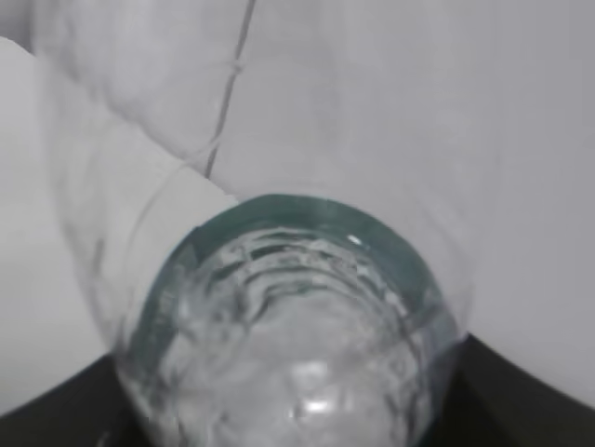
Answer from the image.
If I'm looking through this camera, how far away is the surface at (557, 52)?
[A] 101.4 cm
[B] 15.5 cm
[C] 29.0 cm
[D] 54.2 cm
[C] 29.0 cm
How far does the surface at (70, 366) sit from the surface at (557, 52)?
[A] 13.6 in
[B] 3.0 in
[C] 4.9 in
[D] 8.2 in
[A] 13.6 in
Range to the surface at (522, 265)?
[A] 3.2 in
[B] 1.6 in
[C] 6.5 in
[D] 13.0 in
[D] 13.0 in
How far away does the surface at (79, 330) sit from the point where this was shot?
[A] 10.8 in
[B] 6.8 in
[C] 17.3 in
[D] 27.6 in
[A] 10.8 in
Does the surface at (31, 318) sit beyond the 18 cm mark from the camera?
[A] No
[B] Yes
[B] Yes
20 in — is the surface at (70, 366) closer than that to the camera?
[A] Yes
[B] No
[A] Yes
